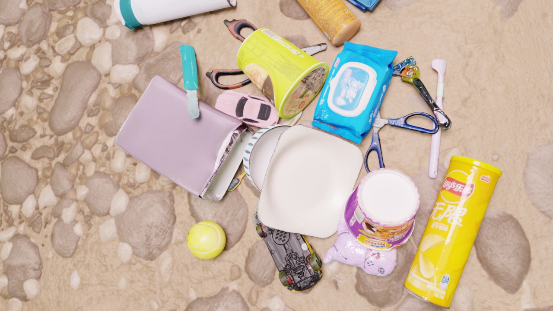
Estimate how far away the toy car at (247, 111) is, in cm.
69.5
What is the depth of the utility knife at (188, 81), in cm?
68.0
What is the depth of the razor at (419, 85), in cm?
61.9
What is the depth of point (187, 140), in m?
0.631
